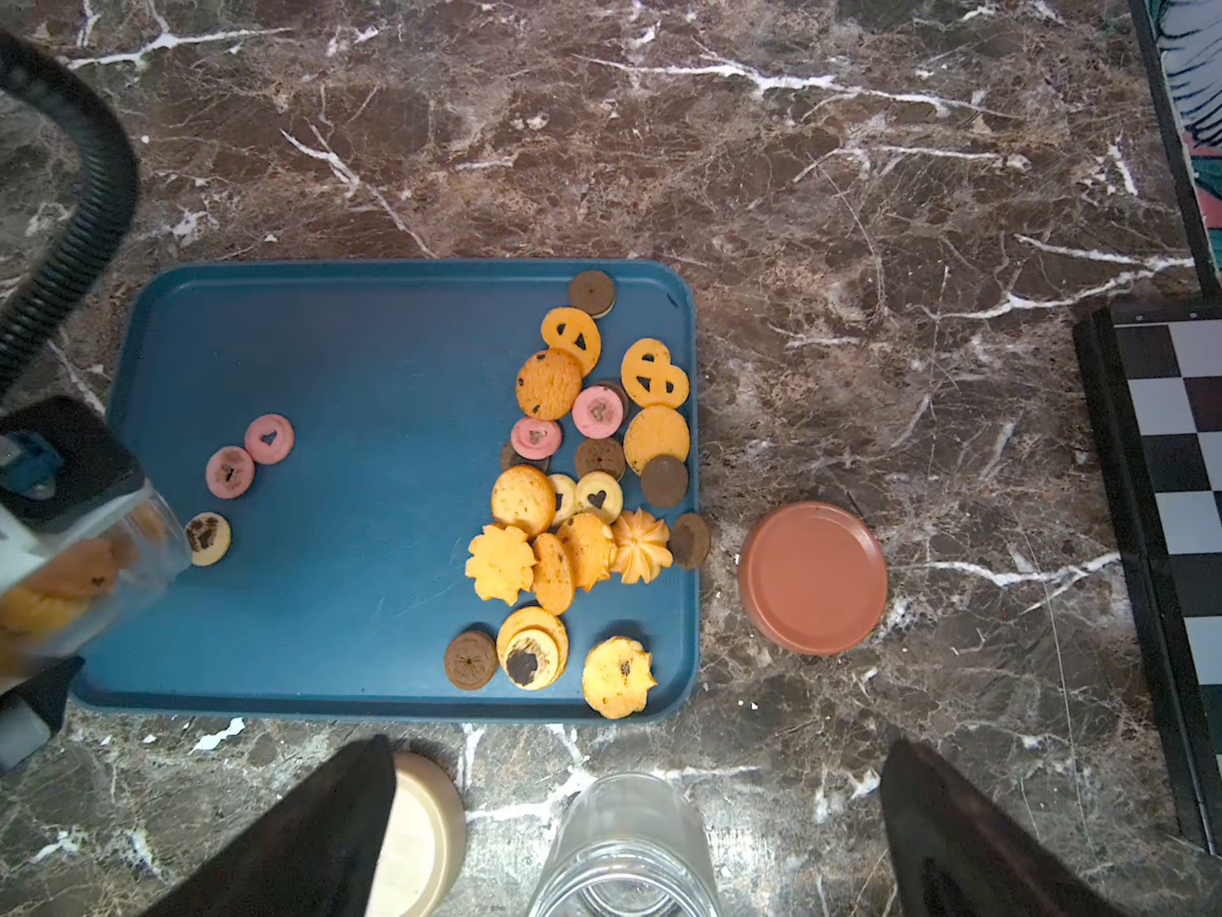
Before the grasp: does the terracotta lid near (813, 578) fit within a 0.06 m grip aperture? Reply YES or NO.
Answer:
NO.
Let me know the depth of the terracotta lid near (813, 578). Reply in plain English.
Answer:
The depth is 0.294 m.
